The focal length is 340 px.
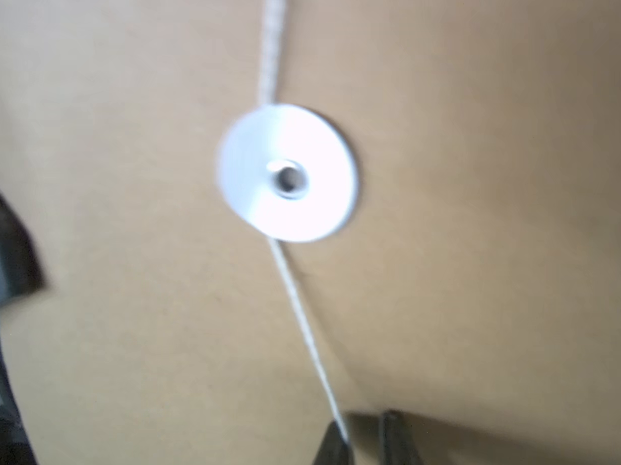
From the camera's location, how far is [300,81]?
6.2 centimetres

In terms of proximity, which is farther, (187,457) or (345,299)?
(187,457)

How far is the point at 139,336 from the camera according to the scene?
10.6 centimetres

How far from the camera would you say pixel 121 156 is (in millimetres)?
83

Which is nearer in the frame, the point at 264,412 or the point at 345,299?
the point at 345,299

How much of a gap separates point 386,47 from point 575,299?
56mm

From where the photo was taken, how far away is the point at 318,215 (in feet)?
0.23

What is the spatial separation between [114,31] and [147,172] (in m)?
0.03

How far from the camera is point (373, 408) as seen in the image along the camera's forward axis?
0.286 ft

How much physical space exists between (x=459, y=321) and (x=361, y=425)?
42 mm

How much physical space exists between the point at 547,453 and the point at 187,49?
0.376 ft

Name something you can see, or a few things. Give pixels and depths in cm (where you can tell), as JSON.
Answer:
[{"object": "disc", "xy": [290, 172], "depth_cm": 7.0}, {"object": "string", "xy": [301, 319]}]

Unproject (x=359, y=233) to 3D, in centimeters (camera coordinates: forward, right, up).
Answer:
(7.0, 1.1, 0.0)

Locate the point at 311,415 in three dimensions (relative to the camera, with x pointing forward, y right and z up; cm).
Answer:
(9.5, 0.1, -4.8)

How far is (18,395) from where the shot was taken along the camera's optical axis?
0.15 m

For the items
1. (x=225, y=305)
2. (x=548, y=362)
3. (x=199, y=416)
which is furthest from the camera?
(x=199, y=416)

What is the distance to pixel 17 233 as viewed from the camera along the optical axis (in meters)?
0.10

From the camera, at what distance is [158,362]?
107 millimetres
